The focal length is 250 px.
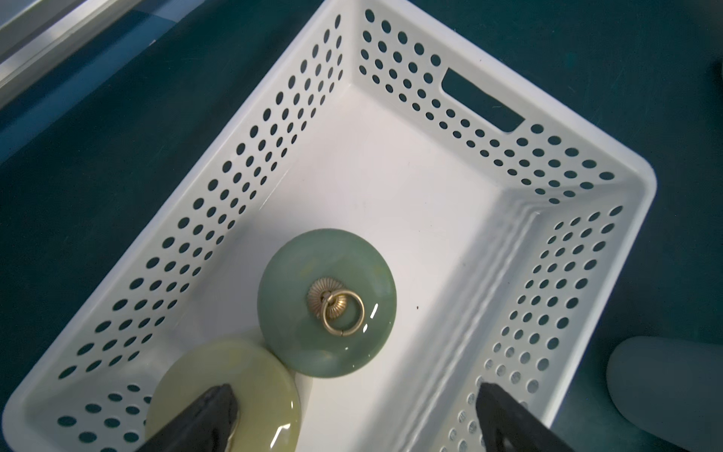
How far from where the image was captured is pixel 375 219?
23.6cm

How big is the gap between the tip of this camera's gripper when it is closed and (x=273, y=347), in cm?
6.3

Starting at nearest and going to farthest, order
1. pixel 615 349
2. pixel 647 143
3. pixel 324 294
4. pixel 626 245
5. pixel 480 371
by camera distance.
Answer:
pixel 324 294
pixel 626 245
pixel 480 371
pixel 615 349
pixel 647 143

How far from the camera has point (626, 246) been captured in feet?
0.558

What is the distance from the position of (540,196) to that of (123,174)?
38.6 cm

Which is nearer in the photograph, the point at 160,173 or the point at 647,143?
the point at 160,173

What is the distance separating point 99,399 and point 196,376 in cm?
9.1

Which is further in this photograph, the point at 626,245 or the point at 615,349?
the point at 615,349

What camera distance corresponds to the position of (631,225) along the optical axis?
173 mm

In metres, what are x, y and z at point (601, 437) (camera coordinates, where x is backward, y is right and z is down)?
(-0.225, 0.220, 0.162)

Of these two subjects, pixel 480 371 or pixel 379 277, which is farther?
pixel 480 371

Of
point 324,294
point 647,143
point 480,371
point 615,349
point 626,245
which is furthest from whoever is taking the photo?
point 647,143

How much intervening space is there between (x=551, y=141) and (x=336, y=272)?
203 mm

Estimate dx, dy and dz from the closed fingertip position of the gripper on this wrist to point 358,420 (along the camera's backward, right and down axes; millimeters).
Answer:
(-117, 1, 88)

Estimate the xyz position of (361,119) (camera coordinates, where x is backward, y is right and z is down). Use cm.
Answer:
(-24.9, 0.5, -11.5)

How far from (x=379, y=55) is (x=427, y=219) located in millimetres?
139

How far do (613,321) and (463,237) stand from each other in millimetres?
162

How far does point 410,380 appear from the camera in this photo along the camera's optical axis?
220 millimetres

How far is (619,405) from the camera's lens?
0.741 feet

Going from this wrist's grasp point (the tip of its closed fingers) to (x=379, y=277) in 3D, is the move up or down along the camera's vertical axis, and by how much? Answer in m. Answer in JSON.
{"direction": "up", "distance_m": 0.033}

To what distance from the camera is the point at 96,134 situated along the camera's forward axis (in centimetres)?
23.5

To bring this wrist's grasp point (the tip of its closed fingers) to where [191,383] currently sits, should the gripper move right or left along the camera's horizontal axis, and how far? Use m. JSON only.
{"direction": "left", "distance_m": 0.083}

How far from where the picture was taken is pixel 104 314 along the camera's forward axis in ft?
0.464

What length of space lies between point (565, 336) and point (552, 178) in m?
0.122

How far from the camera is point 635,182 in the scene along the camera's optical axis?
17.6 cm

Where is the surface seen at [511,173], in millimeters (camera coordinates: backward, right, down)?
(-238, 146, -62)

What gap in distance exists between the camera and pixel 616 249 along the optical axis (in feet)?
0.563
